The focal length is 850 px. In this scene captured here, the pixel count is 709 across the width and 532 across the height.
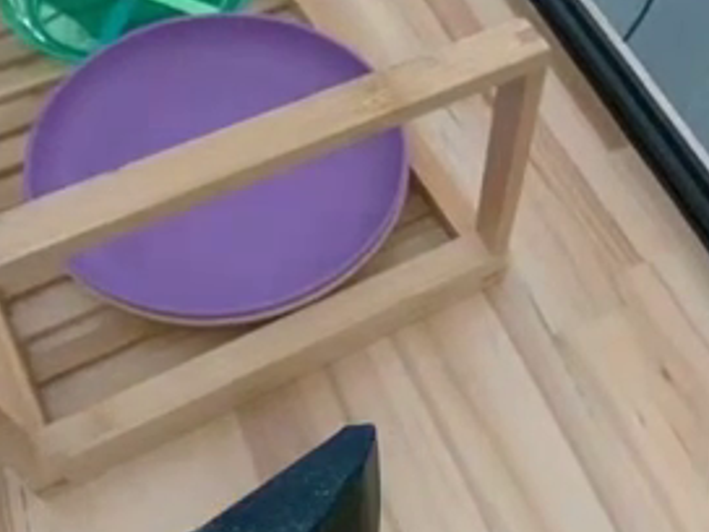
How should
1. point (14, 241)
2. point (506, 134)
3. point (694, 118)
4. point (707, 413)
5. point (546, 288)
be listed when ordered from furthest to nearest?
1. point (694, 118)
2. point (546, 288)
3. point (707, 413)
4. point (506, 134)
5. point (14, 241)

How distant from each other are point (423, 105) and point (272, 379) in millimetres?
171

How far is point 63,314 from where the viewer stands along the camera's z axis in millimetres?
457

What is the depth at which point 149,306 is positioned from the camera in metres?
0.43

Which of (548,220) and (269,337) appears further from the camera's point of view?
(548,220)

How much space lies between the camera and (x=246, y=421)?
42.6 centimetres

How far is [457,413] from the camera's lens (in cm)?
42.3

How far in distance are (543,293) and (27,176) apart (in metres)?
0.27

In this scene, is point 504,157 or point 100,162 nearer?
point 504,157

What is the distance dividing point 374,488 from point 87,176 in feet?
1.36

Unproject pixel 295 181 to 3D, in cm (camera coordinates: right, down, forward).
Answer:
(-3.0, -4.6, 48.1)

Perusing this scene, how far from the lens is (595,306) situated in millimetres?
454

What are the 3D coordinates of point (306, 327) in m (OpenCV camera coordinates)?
(-0.022, 0.030, 0.425)

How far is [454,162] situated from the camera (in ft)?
1.67

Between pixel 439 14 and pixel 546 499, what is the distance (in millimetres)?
336

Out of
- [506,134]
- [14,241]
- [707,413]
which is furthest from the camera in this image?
[707,413]

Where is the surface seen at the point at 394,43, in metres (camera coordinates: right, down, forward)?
(0.028, -0.145, 0.565)

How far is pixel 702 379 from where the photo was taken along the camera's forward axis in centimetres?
42.8

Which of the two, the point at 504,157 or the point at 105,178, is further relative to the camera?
the point at 504,157

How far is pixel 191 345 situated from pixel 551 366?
185mm

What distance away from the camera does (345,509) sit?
84 mm

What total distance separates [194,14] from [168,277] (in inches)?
8.26

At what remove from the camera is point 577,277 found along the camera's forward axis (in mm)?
464
